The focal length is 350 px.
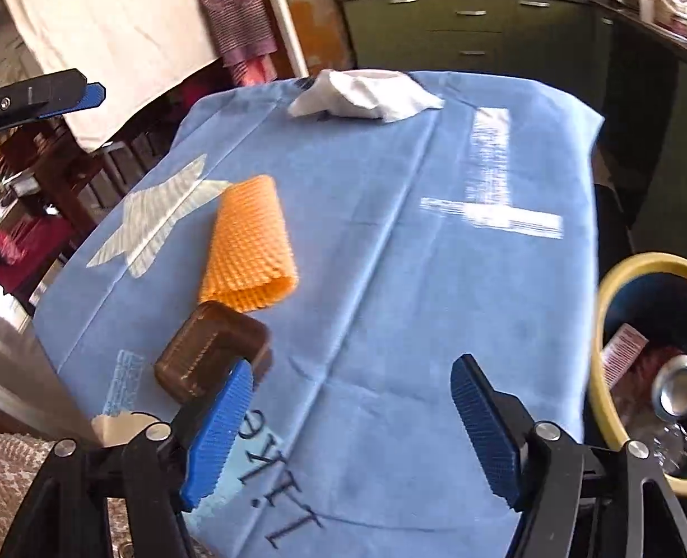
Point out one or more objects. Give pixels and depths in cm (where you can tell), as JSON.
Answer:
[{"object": "sleeve", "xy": [251, 243], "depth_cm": 25.4}, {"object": "yellow-rimmed bin", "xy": [679, 372]}, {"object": "brown tray", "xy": [209, 356], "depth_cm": 21.3}]

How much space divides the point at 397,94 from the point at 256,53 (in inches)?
45.53

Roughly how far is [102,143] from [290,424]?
1115 mm

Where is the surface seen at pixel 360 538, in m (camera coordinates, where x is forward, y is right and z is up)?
(0.140, 0.008, -0.133)

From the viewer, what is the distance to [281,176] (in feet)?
1.183

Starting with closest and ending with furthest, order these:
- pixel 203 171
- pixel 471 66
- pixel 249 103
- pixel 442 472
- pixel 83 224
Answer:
pixel 442 472
pixel 203 171
pixel 249 103
pixel 83 224
pixel 471 66

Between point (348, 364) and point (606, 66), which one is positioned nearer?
point (348, 364)

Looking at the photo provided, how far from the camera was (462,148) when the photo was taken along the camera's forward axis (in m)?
0.322

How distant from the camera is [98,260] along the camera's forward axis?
360 mm

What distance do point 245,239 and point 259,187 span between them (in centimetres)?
6.8

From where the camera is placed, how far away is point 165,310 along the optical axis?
0.898ft

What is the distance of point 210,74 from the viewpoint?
138.4 centimetres

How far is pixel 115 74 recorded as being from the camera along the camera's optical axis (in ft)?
2.619

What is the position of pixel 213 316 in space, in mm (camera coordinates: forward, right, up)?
(222, -88, -25)

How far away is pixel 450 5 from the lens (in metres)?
1.218

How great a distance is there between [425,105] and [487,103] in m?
0.080

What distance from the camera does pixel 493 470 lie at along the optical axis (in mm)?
72
